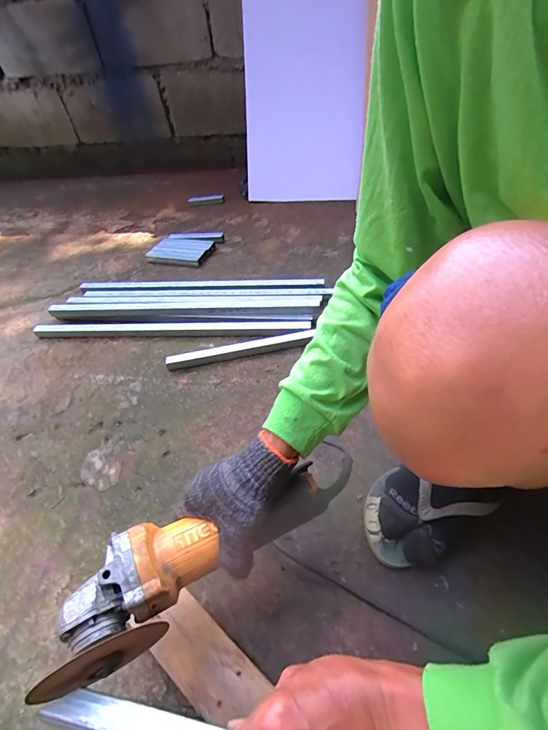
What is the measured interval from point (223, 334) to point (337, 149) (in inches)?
38.38

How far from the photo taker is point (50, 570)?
458mm

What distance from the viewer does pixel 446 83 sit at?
218 mm

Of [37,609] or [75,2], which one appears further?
[75,2]

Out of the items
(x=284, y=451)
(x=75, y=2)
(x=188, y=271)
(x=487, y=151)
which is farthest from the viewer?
(x=75, y=2)

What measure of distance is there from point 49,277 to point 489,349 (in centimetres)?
114.0

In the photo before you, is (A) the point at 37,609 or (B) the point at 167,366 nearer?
(A) the point at 37,609

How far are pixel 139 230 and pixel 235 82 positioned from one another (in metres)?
0.622

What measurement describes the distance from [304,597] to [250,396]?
313mm

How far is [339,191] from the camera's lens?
4.507 ft

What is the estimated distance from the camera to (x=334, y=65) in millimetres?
1224

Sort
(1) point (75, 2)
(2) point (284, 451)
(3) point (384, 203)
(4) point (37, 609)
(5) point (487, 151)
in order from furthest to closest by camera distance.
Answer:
1. (1) point (75, 2)
2. (4) point (37, 609)
3. (2) point (284, 451)
4. (3) point (384, 203)
5. (5) point (487, 151)

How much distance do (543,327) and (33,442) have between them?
707 mm

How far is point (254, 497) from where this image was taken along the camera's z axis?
326mm

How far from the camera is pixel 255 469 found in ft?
1.090

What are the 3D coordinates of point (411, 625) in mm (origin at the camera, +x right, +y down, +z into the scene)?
(151, 286, 391)

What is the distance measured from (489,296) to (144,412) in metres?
0.594

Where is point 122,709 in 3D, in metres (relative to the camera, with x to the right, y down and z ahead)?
(-0.113, 0.256, 0.265)

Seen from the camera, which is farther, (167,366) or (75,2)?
(75,2)

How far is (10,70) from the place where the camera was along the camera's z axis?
119.2 centimetres

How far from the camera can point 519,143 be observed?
0.645ft

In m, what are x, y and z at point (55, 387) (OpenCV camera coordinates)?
(-0.416, 0.042, 0.680)

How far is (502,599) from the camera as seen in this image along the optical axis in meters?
0.390
